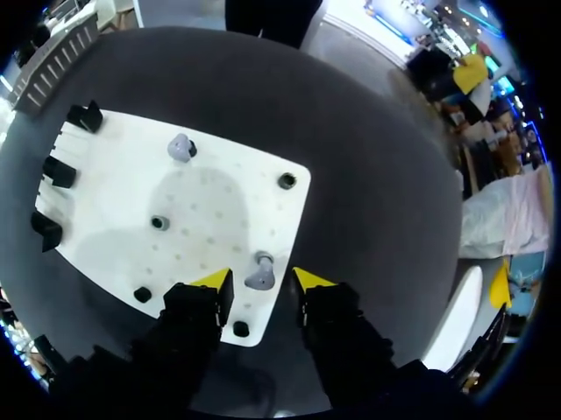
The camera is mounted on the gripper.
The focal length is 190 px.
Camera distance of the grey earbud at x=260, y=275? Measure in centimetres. 10.0
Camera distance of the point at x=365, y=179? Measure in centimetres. 16.8
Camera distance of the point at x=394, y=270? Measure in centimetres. 16.2
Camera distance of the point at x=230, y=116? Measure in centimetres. 14.9
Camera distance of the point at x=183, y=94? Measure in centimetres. 14.3
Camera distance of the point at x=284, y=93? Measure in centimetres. 16.4
